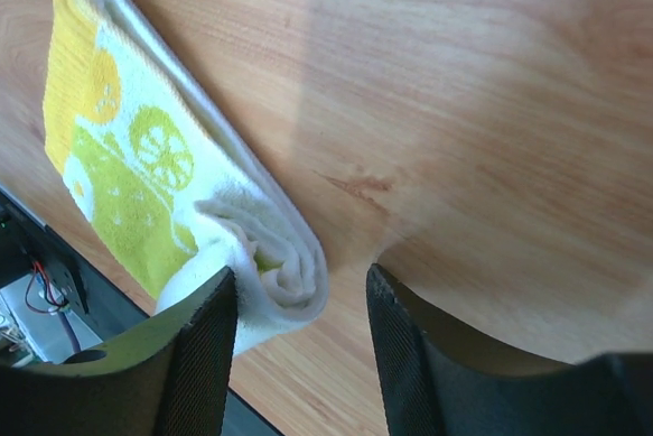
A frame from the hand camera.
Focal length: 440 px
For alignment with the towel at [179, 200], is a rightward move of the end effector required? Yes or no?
No

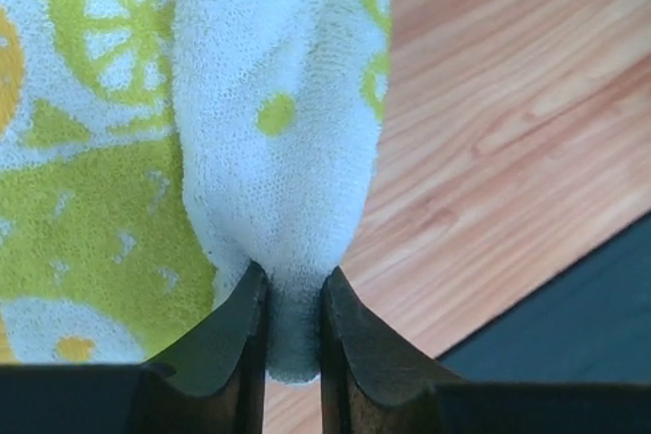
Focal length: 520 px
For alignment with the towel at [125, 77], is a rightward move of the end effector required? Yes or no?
No

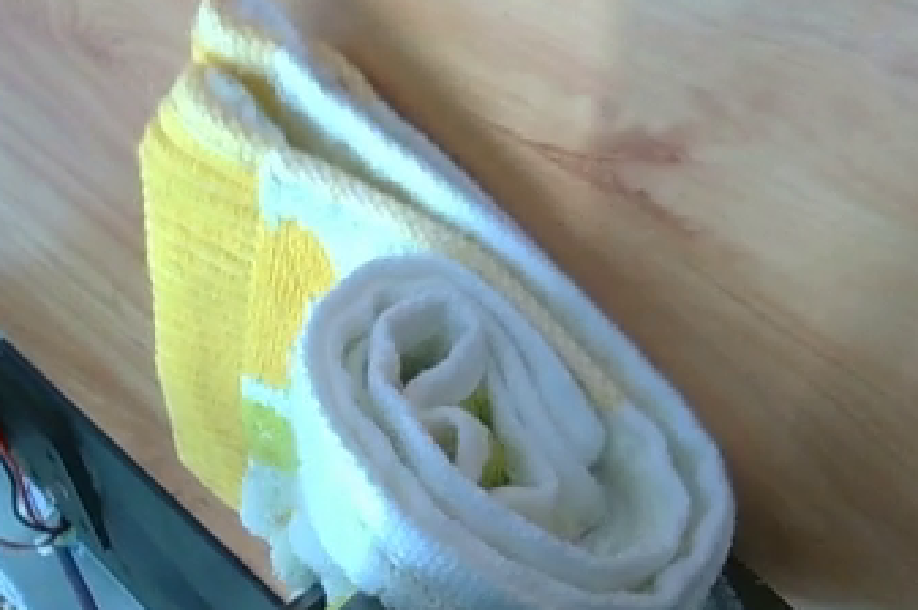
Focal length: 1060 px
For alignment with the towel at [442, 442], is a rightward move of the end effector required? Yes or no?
No

